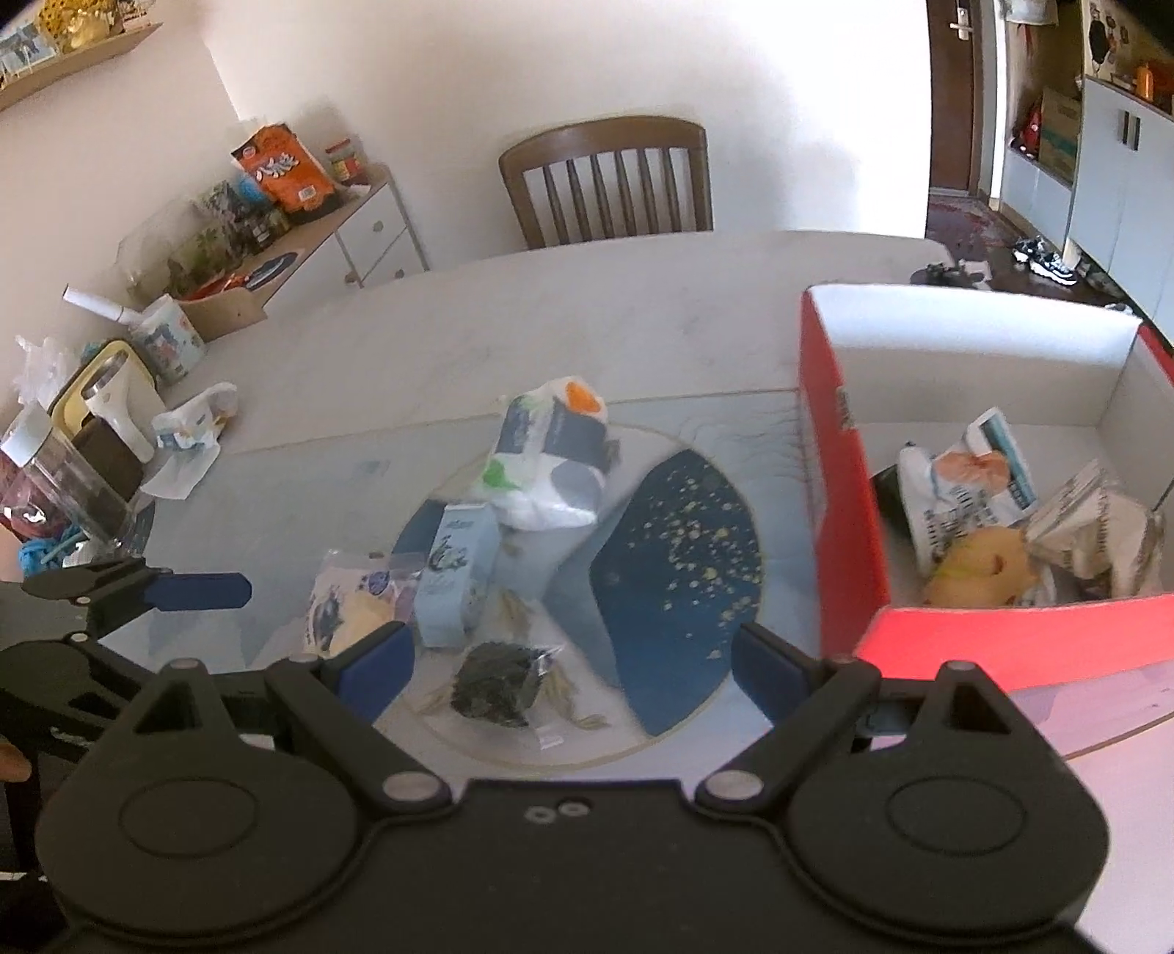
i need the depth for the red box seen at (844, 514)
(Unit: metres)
0.221 m
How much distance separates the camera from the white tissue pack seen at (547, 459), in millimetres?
333 mm
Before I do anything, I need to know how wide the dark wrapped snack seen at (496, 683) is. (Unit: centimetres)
4.5 cm
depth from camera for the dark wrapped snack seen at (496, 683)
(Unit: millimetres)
263 mm
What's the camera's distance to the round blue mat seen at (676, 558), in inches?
12.6 in
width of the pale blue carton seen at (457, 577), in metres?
0.040 m
